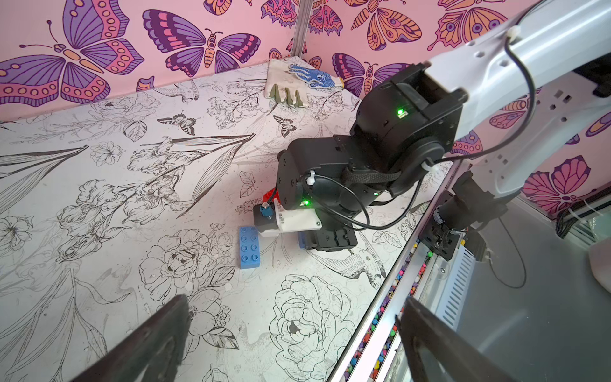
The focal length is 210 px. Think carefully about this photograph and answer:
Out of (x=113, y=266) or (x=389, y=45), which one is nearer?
(x=113, y=266)

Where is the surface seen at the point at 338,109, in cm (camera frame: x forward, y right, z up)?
(71.8, 14.3, 24.2)

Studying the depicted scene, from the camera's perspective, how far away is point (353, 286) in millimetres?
376

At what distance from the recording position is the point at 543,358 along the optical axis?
0.373 meters

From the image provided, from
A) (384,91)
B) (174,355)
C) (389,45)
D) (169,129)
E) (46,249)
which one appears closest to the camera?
(174,355)

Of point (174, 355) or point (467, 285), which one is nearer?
point (174, 355)

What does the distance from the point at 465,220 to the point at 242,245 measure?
0.452 meters

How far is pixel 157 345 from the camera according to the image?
7.1cm

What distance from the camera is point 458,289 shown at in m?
0.411

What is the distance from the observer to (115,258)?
32.3cm

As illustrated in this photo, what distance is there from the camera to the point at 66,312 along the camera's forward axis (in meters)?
0.275

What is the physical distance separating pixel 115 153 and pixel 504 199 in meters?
0.742

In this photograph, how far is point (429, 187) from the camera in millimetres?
579

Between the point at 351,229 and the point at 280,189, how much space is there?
0.438 ft

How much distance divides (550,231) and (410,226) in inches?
17.04

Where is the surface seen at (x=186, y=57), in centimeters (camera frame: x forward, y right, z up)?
(62.6, -31.9, 35.4)

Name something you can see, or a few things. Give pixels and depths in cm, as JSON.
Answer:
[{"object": "floral worktop", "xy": [99, 231], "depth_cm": 34.0}, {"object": "longer blue brick", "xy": [249, 246], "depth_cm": 35.7}]

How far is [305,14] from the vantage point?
2.706ft
